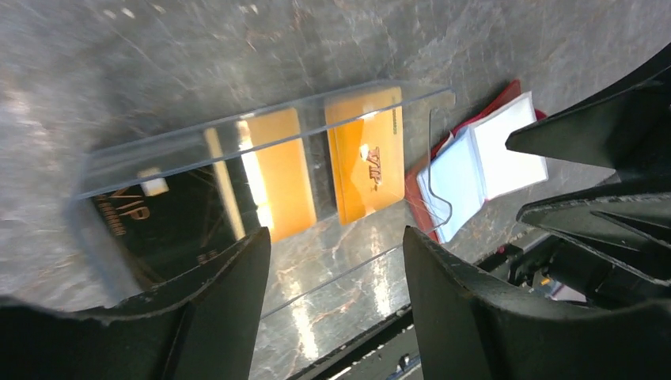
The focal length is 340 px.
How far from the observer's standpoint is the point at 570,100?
15.70 inches

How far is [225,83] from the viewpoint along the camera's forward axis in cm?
19.0

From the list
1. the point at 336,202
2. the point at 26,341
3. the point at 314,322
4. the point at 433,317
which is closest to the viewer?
the point at 26,341

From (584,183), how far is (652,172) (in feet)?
1.095

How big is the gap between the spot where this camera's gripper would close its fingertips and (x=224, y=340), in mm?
71

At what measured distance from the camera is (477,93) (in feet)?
1.004

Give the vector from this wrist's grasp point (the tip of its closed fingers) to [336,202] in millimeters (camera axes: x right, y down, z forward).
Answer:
(-1, -11, 89)

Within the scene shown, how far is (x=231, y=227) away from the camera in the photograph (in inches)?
7.59

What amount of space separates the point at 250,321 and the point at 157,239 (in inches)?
3.48

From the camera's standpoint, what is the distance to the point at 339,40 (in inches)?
8.58

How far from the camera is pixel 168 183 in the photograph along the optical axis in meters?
0.165

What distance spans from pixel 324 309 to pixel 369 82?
0.621 ft

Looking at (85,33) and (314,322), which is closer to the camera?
(85,33)

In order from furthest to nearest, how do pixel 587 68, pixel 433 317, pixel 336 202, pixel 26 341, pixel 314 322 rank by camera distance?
pixel 587 68
pixel 314 322
pixel 336 202
pixel 433 317
pixel 26 341

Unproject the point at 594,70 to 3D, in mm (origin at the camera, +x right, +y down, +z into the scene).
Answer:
(302, -144, 405)

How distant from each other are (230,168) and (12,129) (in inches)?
3.67

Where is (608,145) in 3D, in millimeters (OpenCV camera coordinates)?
(181, -32, 231)

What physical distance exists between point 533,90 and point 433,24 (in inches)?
6.45

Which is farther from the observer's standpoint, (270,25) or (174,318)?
(270,25)

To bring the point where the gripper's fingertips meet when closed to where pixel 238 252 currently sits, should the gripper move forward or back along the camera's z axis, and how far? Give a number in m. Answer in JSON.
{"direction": "back", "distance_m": 0.040}

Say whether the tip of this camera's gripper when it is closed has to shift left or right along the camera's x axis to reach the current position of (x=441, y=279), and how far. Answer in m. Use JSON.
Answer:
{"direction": "right", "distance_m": 0.029}

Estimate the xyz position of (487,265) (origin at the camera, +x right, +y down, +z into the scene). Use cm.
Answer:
(18.6, 9.4, 43.4)

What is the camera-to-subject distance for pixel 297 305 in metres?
0.278

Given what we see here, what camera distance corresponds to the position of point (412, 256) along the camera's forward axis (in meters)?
0.127

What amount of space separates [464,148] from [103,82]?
26.5 cm

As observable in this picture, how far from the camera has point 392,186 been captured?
0.259m

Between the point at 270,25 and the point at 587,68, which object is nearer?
the point at 270,25
